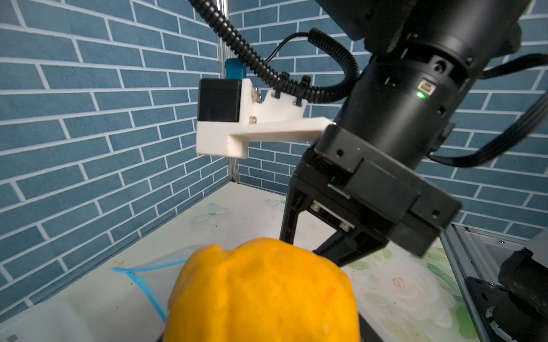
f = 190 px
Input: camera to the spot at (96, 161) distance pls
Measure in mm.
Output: Looking through the camera, the spot at (96, 161) is about 418 mm away.
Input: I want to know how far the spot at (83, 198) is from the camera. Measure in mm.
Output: The camera sees the spot at (83, 198) at a depth of 409 mm.
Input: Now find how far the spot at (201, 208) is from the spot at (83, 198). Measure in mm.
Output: The Euclidean distance from the spot at (83, 198) to the spot at (201, 208) measures 293 mm.
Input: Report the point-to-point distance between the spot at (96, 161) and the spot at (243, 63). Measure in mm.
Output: The spot at (96, 161) and the spot at (243, 63) sit about 456 mm from each other.
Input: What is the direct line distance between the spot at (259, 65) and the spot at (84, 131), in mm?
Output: From the spot at (259, 65) to the spot at (84, 131) it is 453 mm.
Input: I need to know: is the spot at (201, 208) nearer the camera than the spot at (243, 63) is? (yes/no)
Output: no
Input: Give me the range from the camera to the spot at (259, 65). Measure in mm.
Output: The range from the camera to the spot at (259, 65) is 124 mm.
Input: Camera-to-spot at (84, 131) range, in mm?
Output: The camera sees the spot at (84, 131) at a depth of 390 mm.
